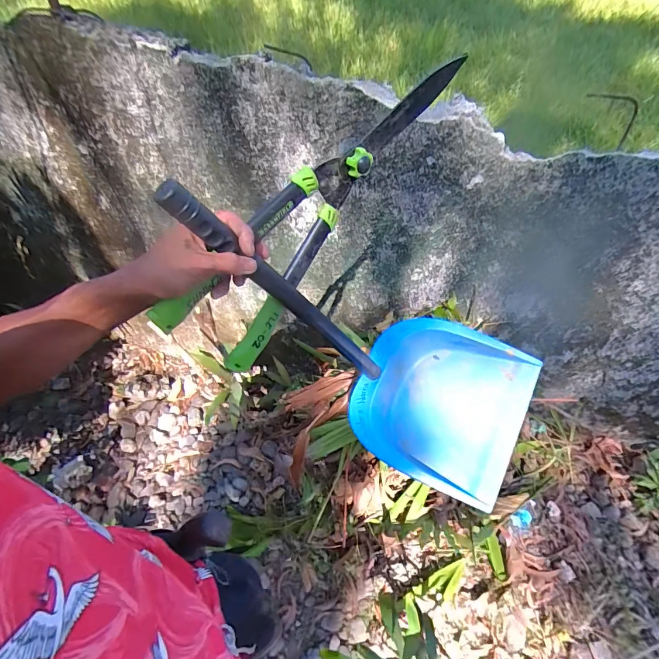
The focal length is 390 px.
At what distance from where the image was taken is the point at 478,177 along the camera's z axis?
99.1cm

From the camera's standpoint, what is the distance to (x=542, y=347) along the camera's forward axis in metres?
1.309

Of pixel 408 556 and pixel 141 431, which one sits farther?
pixel 141 431

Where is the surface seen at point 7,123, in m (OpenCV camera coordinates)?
(-0.930, -0.596, 1.113)

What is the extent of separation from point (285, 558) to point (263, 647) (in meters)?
0.226

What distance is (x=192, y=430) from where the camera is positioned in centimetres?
156.6

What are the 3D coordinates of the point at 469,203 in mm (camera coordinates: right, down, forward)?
(378, -340, 1044)

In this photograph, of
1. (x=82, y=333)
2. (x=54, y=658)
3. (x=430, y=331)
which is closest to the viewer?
(x=54, y=658)

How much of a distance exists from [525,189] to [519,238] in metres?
0.148

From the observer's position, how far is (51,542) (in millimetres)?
245

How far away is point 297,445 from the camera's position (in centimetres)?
94.0

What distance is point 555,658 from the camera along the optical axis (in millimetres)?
1031

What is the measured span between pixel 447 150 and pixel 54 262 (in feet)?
4.937

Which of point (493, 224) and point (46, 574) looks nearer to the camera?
point (46, 574)

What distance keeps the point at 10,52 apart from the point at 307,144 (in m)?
0.769

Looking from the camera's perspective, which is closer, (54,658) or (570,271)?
(54,658)

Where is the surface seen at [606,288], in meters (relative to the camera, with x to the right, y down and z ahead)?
(0.795, -0.117, 1.108)

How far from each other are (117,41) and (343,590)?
5.137 ft

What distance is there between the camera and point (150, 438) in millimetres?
1534

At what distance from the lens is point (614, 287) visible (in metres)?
1.101

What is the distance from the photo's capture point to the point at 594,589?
1151 millimetres

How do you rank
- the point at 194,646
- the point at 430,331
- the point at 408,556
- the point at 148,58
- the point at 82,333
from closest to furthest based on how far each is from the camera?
the point at 194,646 → the point at 82,333 → the point at 430,331 → the point at 148,58 → the point at 408,556

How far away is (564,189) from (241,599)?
1103 millimetres
